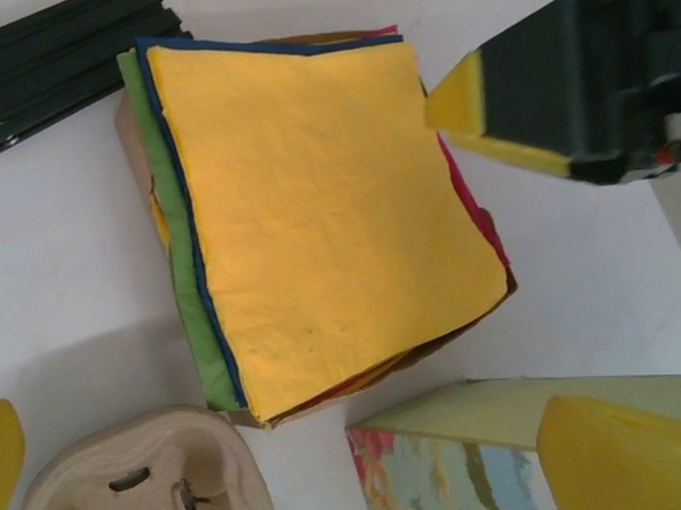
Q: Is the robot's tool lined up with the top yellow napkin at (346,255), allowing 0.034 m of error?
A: No
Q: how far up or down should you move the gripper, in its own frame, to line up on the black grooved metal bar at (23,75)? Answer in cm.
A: For the arm to point straight at the black grooved metal bar at (23,75), its up/down shift in the end effector's frame is 2.5 cm up.
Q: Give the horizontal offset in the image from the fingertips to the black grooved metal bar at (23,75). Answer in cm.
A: The left-right offset of the black grooved metal bar at (23,75) with respect to the end effector is 14.8 cm to the left.
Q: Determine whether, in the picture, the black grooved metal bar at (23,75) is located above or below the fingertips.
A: In the picture, the black grooved metal bar at (23,75) is above the fingertips.
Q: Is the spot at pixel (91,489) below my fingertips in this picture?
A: Yes.
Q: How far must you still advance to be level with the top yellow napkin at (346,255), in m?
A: The gripper's remaining advance to be level with the top yellow napkin at (346,255) is 0.201 m.
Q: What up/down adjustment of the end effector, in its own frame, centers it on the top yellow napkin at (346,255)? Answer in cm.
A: The up/down move of the end effector in its own frame that lines it up with the top yellow napkin at (346,255) is 7.3 cm down.
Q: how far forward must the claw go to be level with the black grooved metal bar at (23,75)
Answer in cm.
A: Along where the gripper points, the separation between its tips and the black grooved metal bar at (23,75) is 24.0 cm.
